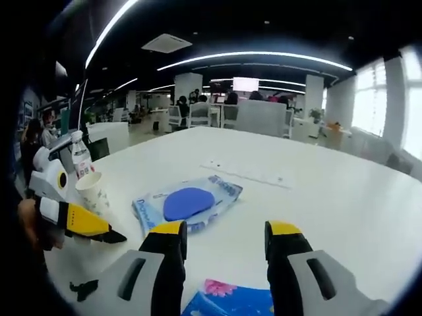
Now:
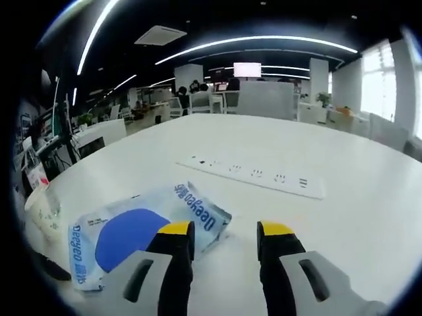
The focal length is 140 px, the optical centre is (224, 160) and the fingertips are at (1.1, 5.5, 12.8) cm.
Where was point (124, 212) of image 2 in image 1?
[180, 189]
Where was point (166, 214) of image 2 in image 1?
[208, 190]
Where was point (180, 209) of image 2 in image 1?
[215, 187]
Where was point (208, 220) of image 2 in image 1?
[231, 191]
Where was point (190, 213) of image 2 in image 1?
[221, 189]
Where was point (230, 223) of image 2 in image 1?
[242, 192]
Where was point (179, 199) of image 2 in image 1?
[213, 183]
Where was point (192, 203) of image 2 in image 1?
[222, 184]
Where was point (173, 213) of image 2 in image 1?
[212, 189]
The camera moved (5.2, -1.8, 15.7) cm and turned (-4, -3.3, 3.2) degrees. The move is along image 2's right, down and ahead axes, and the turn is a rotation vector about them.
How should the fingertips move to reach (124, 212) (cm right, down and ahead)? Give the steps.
Same point in image 1: (180, 189)
Lens distortion: too large to triangulate
Depth ~ 13.5 cm
Right of the camera ~ -12.6 cm
Down from the camera ~ 6.6 cm
Offset = (right, down, depth) - fingertips = (-12.6, 6.6, 13.5) - (1.1, 5.5, 12.8) = (-13.7, 1.1, 0.7) cm
Would closing now pinch that exact spot? no
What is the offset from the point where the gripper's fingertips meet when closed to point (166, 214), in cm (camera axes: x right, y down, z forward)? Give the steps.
Same point in image 1: (208, 190)
Lens distortion: too large to triangulate
Depth ~ 14.4 cm
Right of the camera ~ -6.7 cm
Down from the camera ~ 6.4 cm
Offset = (right, down, depth) - fingertips = (-6.7, 6.4, 14.4) - (1.1, 5.5, 12.8) = (-7.8, 0.9, 1.6) cm
Would closing now pinch that exact spot? no
